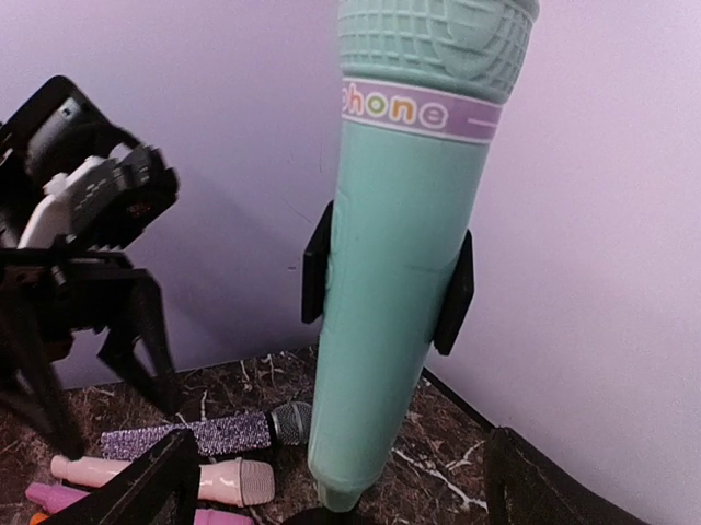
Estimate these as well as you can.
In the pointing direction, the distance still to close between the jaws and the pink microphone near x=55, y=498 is 1.9 inches.
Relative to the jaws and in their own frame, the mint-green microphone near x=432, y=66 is 0.7 inches to the right, 3.7 inches up and 0.4 inches forward.
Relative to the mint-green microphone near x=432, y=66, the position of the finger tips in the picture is lower.
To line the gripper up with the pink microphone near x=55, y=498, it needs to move 10.4 inches to the left.
